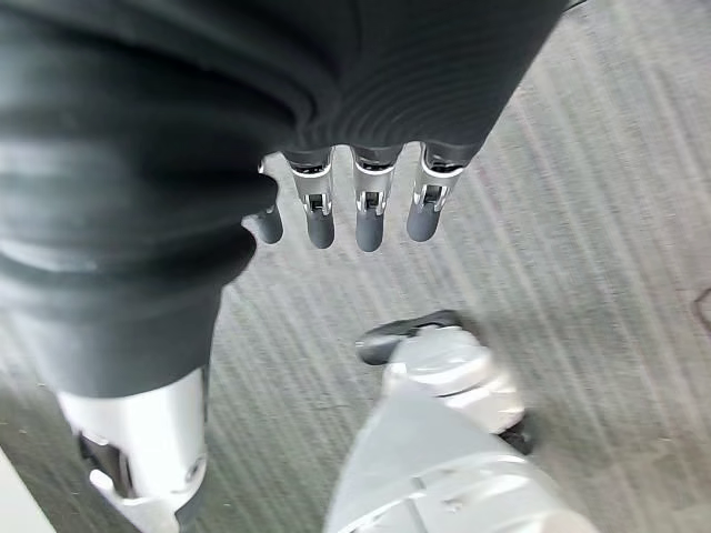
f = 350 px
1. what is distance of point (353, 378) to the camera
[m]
About 0.692 m.
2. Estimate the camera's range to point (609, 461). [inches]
About 26.5 in.
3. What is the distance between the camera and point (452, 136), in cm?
About 9.2 cm.
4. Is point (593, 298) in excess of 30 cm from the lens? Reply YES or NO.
YES.
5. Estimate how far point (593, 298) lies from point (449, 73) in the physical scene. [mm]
About 690 mm.
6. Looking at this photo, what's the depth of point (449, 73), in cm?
About 6.8 cm.
